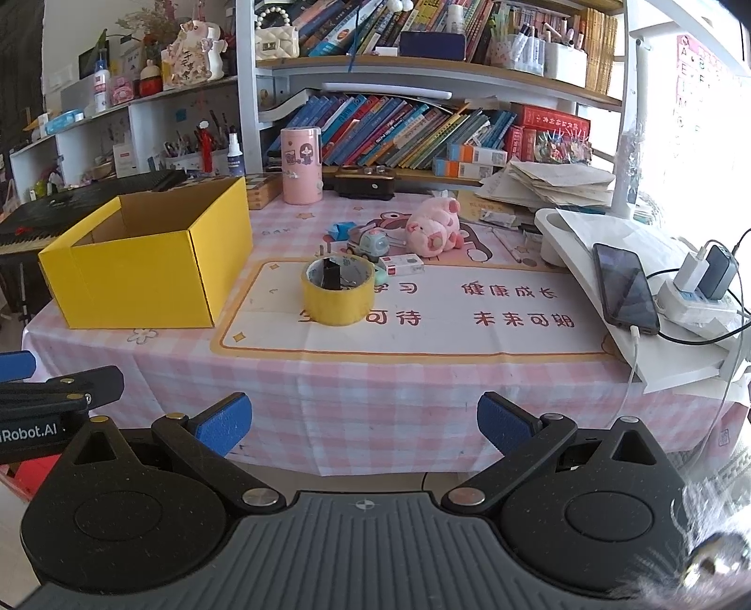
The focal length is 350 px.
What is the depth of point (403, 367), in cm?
31.6
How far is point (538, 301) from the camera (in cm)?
40.5
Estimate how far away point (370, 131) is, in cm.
76.7
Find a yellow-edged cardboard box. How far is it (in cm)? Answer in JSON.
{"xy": [152, 259], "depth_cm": 30.1}
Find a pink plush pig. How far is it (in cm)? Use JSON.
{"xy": [426, 233], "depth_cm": 46.4}
